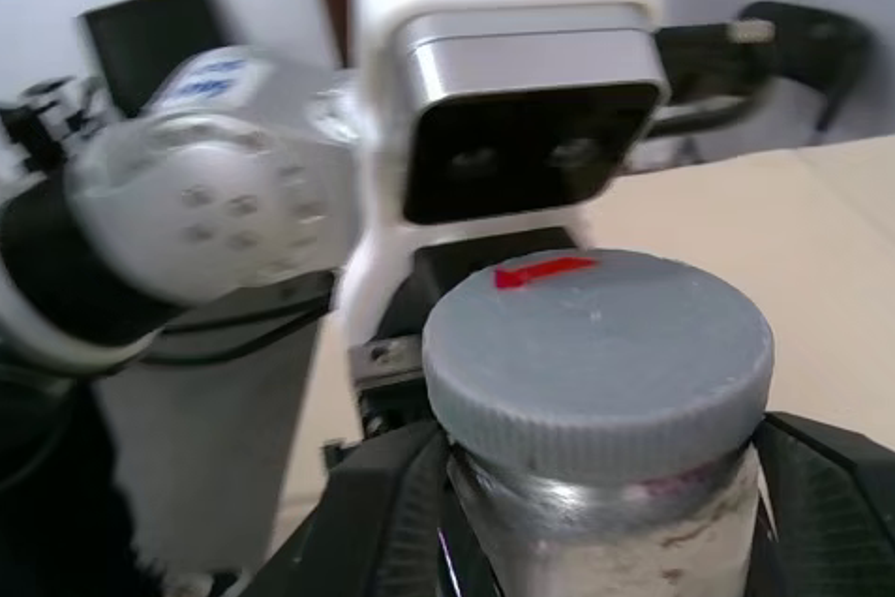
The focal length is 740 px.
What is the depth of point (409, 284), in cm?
15.3
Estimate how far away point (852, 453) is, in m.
0.085
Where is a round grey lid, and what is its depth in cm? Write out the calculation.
Pixel: (588, 367)
Endpoints: (424, 367), (772, 367)
Apparent size = 772 - 424 = 348 px
True size: about 4.4 cm
Distance from the camera = focal length * true size / apparent size = 740 * 4.4 / 348 = 9.4 cm
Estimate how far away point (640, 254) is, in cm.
12.0
